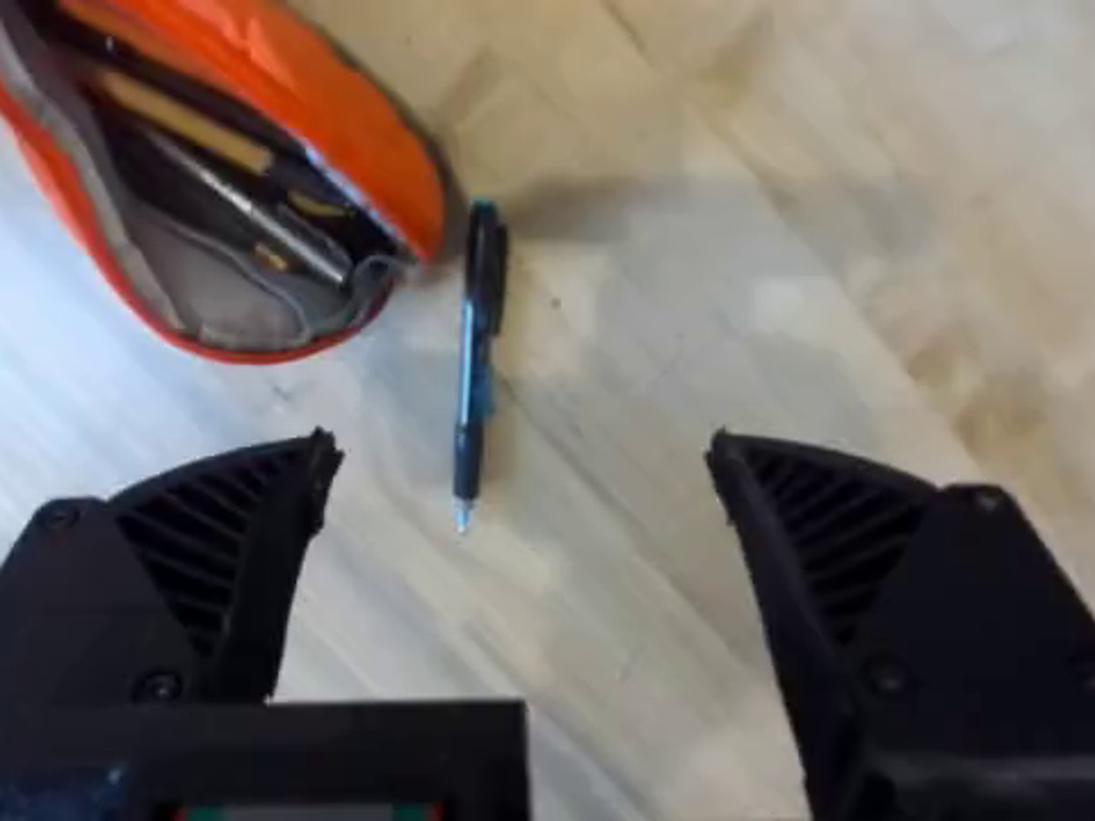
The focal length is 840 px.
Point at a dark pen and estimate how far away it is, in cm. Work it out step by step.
Location: (489, 242)
Endpoints: (465, 532), (491, 203)
Apparent size = √((491 - 465)² + (532 - 203)²) = 330 px
Actual size ≈ 14.7 cm
Depth = focal length · actual size / apparent size = 840 · 14.7 / 330 = 37.4 cm
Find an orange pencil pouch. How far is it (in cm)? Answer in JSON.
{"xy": [119, 78], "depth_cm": 31.4}
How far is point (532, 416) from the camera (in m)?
0.369
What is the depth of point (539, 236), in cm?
35.2
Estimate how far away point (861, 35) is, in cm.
33.0
